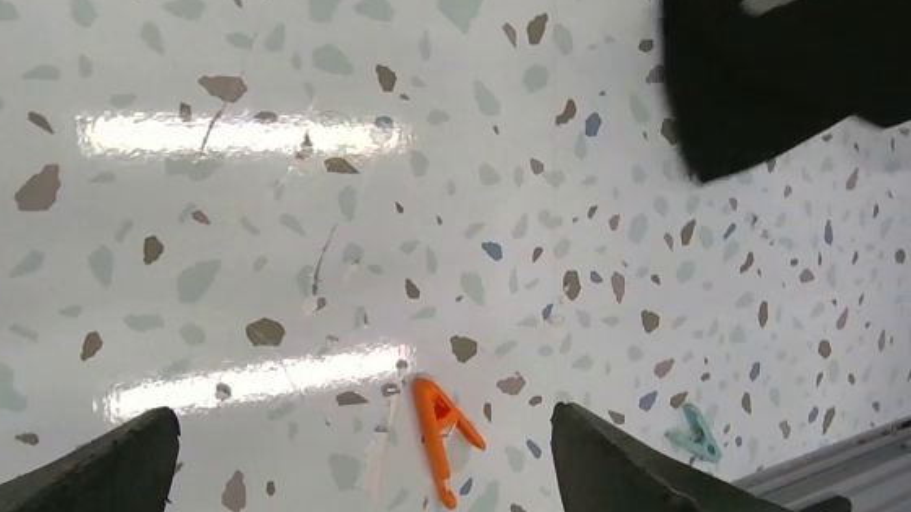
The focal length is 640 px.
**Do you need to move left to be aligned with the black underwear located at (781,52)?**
no

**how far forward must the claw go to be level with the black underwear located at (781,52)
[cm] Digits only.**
29.3

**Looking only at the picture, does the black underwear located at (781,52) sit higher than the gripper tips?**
yes

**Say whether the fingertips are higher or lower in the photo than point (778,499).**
higher

